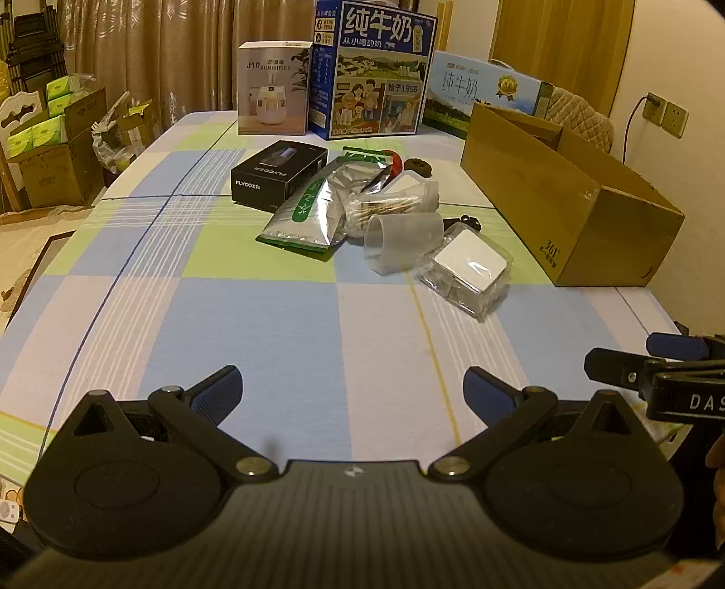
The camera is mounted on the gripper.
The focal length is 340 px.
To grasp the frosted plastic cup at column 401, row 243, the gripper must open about 7 centimetres.
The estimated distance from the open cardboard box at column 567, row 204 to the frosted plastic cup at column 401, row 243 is 19 centimetres.
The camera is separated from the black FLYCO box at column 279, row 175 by 37 centimetres.
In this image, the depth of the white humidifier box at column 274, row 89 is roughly 53 centimetres.
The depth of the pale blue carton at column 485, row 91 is 61 centimetres.
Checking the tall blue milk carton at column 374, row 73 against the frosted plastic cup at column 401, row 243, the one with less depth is the frosted plastic cup.
